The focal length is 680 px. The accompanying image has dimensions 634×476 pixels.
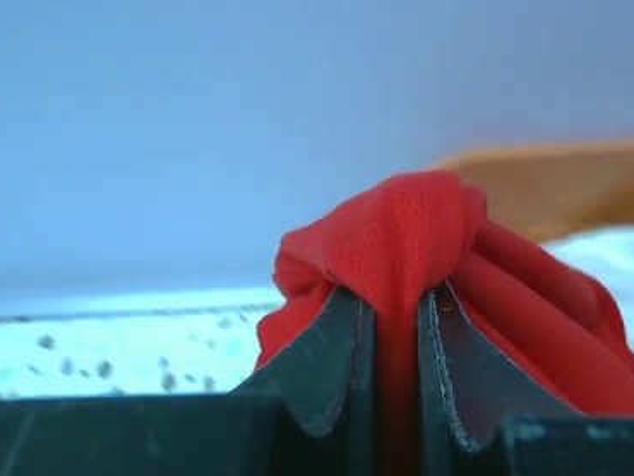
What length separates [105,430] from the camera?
0.116ft

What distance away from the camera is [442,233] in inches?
5.00

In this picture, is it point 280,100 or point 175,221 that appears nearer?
point 280,100

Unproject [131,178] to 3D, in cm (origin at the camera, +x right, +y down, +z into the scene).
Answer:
(-15.3, -5.0, 58.2)

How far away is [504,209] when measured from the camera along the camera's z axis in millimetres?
577

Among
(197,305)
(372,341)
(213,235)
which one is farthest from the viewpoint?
(197,305)

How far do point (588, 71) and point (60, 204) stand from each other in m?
0.455

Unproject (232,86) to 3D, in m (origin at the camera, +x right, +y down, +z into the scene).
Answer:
(-0.059, -0.108, 0.484)

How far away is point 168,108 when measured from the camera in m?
0.508

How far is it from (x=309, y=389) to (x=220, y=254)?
59.7 cm

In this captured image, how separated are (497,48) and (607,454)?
0.440 metres

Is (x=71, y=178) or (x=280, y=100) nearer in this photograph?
(x=280, y=100)

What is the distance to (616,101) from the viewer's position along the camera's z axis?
18.43 inches

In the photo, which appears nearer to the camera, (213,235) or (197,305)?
(213,235)

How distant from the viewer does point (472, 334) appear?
0.102 m

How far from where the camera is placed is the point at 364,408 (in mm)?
79

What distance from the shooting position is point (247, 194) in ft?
1.931

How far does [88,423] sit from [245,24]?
429mm

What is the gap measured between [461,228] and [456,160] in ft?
1.334

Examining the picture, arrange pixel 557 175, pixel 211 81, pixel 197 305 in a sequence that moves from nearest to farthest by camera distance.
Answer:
pixel 211 81 < pixel 557 175 < pixel 197 305

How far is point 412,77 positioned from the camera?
0.464 metres

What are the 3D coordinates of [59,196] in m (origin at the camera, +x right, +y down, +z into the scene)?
(-0.219, -0.037, 0.608)
